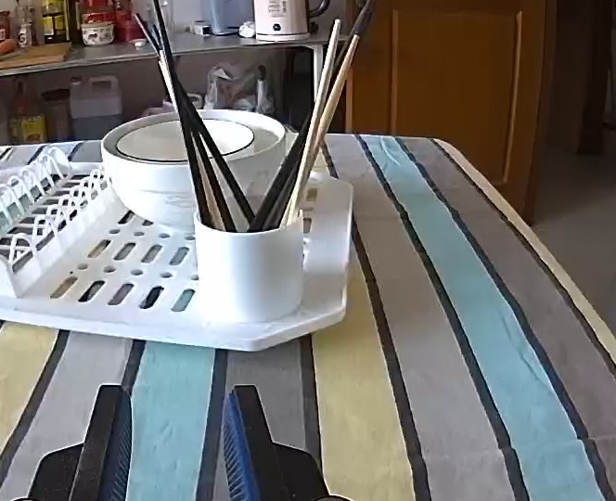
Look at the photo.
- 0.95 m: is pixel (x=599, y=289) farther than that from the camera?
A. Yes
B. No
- A
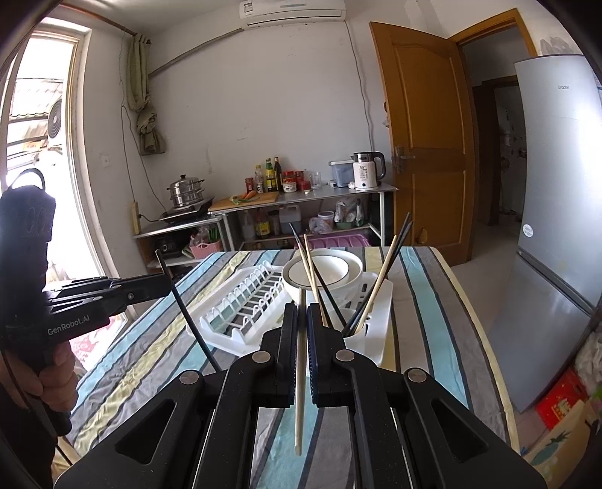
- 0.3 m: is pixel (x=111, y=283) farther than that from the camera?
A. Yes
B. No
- B
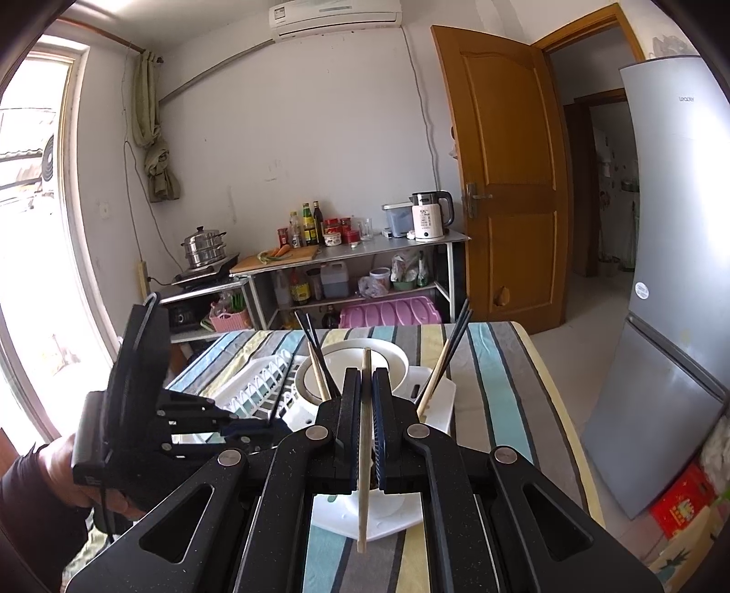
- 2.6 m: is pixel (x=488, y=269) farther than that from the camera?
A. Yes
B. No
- B
